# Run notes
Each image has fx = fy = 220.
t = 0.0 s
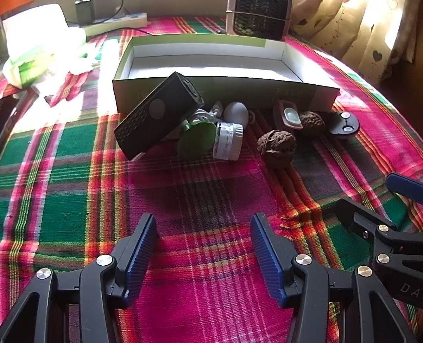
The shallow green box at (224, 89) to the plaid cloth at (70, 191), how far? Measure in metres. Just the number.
0.155

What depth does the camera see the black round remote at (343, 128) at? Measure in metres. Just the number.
0.189

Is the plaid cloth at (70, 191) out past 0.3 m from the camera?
No

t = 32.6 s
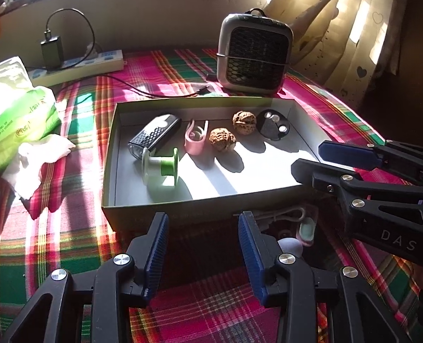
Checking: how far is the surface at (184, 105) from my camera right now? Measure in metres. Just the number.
0.250

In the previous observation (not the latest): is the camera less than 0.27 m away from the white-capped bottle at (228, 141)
Yes

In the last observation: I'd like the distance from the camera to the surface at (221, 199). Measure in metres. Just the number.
0.155

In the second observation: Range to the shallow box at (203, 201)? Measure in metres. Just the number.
0.151

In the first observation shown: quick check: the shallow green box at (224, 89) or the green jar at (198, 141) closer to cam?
green jar

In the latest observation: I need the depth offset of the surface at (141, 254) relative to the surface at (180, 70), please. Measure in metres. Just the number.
-0.311

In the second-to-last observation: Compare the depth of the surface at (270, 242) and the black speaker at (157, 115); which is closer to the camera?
surface at (270, 242)

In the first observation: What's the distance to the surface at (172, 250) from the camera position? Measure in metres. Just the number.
0.117

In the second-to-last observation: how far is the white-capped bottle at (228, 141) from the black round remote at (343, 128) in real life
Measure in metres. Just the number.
0.134

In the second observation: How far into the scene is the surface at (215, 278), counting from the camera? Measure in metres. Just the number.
0.148

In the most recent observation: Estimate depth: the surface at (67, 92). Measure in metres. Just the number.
0.303

